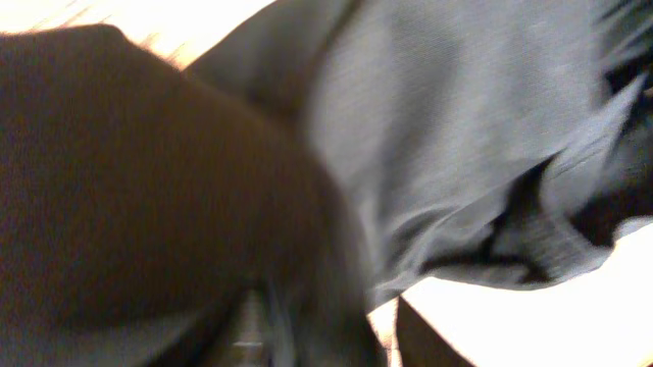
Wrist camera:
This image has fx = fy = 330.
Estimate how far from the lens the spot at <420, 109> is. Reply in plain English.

Maybe 14.1cm.

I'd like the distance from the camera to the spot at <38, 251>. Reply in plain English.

That's 10.7cm.

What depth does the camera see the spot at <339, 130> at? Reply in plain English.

I'd say 13.7cm.

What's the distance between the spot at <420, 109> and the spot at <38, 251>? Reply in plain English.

Approximately 14.9cm.

